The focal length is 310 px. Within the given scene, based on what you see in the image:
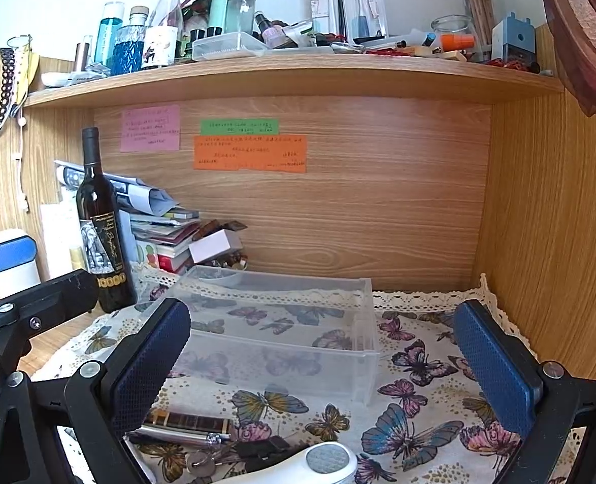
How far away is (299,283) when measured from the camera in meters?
0.44

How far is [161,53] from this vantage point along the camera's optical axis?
0.31 metres

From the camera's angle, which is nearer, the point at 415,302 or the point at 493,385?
the point at 493,385

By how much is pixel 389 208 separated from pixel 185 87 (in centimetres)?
36.7

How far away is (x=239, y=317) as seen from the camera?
45.1cm

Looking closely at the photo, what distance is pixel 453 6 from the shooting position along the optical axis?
0.38m

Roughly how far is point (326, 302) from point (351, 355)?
0.21 metres

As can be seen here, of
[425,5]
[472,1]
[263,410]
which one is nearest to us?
[263,410]

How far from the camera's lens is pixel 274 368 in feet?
0.96

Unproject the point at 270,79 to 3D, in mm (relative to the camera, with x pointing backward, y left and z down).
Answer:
(-325, 34, -185)

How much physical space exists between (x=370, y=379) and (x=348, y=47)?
32.9 centimetres

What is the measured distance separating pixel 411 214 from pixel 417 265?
96 mm

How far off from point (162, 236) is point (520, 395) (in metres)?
0.50

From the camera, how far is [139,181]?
0.44 meters

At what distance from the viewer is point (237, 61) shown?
10.55 inches

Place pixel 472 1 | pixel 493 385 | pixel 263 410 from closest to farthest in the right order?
1. pixel 493 385
2. pixel 263 410
3. pixel 472 1

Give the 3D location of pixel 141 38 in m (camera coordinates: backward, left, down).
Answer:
(-0.314, 0.217, -0.263)

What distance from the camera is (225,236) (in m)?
0.49

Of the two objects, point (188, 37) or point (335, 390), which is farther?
point (188, 37)

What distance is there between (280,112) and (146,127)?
26.7 centimetres

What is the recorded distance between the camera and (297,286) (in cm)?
45.7

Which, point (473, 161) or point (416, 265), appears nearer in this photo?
point (473, 161)

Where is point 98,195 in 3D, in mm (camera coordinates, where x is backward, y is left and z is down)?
(-388, 293, -62)
